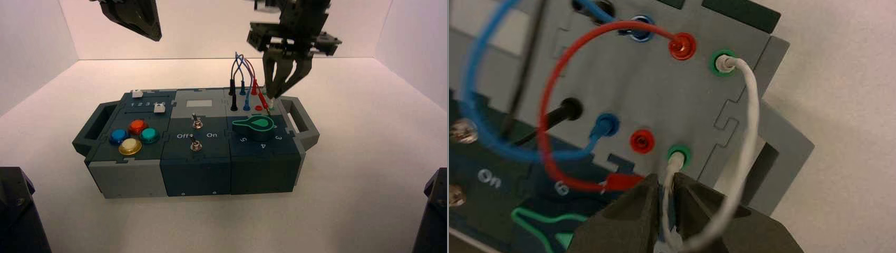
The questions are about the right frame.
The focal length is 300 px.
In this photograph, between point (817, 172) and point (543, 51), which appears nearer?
point (543, 51)

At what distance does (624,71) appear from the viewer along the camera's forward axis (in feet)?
0.508

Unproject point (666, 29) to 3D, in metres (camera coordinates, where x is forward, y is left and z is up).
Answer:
(0.146, 0.003, 0.047)

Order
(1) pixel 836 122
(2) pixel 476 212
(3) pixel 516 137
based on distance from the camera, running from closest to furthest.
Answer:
1. (3) pixel 516 137
2. (2) pixel 476 212
3. (1) pixel 836 122

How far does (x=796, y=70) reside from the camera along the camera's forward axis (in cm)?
22.7

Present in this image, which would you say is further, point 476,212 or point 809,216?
point 809,216

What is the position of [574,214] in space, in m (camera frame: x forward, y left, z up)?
(0.163, 0.056, -0.050)

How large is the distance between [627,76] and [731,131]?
62mm

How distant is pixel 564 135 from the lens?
0.169 meters

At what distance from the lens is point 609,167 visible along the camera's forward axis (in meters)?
0.171

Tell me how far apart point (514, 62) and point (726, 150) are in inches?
4.99

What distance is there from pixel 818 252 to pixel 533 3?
29.2 cm

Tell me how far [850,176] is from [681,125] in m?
0.166

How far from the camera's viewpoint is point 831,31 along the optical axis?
0.713 feet

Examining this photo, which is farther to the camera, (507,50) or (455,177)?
(455,177)

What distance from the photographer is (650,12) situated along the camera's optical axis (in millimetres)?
145

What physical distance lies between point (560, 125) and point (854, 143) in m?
0.215

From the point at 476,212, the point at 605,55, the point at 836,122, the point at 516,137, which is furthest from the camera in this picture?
the point at 836,122

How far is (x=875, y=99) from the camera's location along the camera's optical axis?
0.227 metres

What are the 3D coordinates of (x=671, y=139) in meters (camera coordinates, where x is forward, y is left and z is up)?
(0.162, 0.001, -0.007)

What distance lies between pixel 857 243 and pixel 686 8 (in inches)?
9.71

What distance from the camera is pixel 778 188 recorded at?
0.163 metres

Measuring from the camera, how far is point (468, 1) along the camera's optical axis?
0.154m
